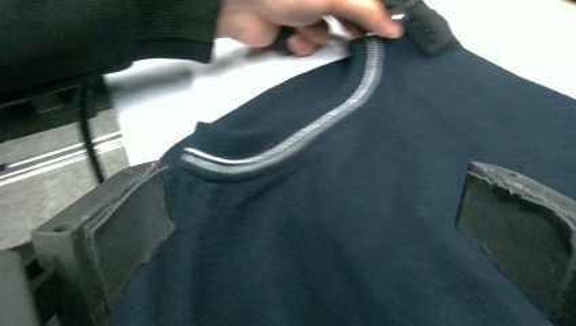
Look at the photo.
Input: From the camera, how far is the table rail at 55,166?
1: 35.0cm
2: 100.5cm
3: 20.6cm
4: 59.3cm
Output: 2
Input: distance camera the garment at 379,204
1: 31.3cm
2: 16.0cm
Output: 2
Input: I want to know how far the table rail at 55,166 is from the garment at 379,204.
1: 486.8cm
2: 305.0cm
3: 191.1cm
4: 119.7cm
Output: 4
